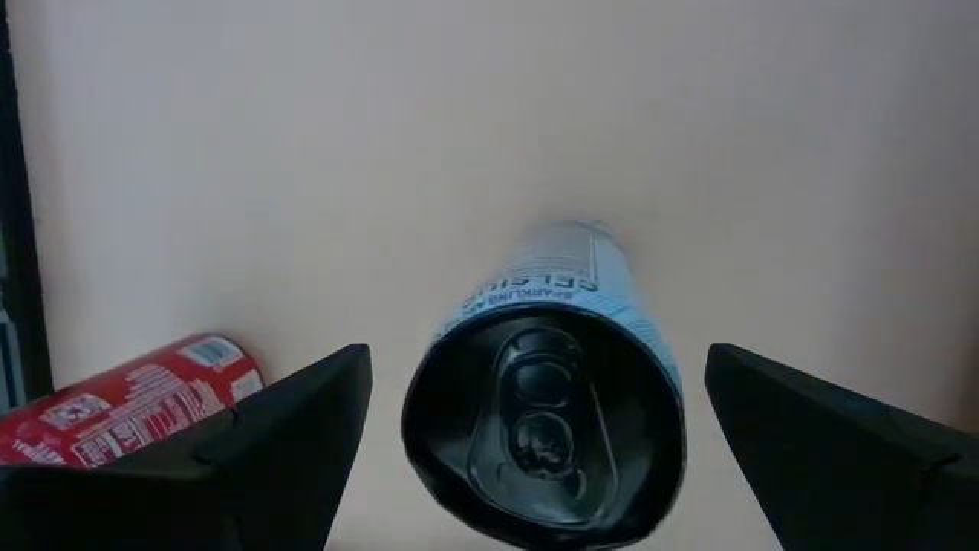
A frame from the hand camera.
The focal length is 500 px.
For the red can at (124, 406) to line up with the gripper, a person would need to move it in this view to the right.
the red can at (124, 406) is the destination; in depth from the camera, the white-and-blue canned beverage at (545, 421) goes farther
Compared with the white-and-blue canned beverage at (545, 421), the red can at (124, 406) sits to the left in the photo.
